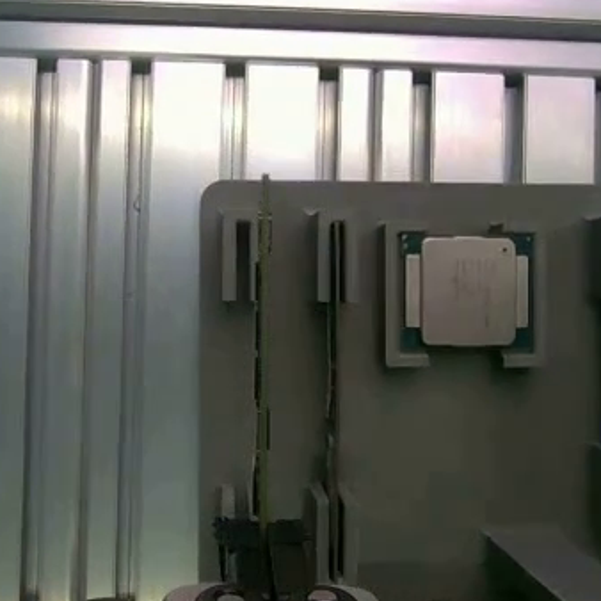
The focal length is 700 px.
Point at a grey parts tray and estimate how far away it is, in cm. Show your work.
Position in the image: (468, 441)
Edge pixels: (479, 585), (484, 185)
Size in the image = sqrt((484 - 479)**2 + (585 - 185)**2) = 400 px
True size ~ 16.5 cm
Distance from the camera = focal length * true size / size in the image = 700 * 16.5 / 400 = 28.9 cm
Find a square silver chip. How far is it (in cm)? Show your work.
Position in the image: (468, 271)
Edge pixels: (469, 237), (469, 345)
Size in the image = 345 - 237 = 108 px
True size ~ 4.3 cm
Distance from the camera = focal length * true size / size in the image = 700 * 4.3 / 108 = 27.9 cm
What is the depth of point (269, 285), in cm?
28.6
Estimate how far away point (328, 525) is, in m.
0.268
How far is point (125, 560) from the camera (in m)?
0.290
